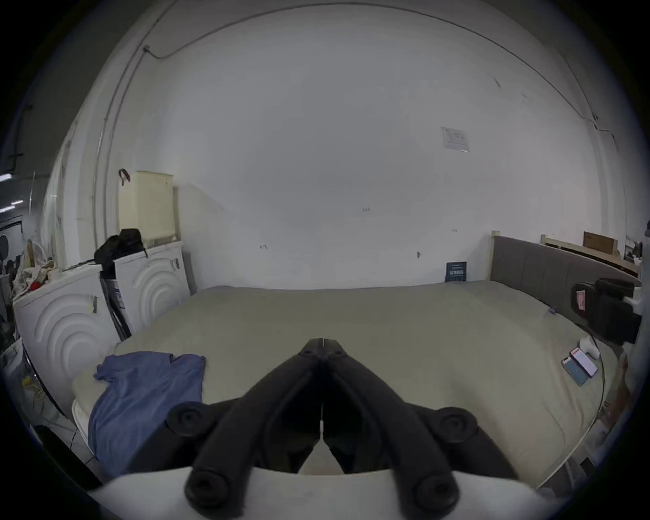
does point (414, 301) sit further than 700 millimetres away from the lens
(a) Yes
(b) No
a

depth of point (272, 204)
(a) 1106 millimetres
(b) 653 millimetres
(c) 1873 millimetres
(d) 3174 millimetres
a

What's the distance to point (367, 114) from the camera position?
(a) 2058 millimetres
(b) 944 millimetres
b

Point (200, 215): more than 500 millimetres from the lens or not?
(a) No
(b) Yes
b

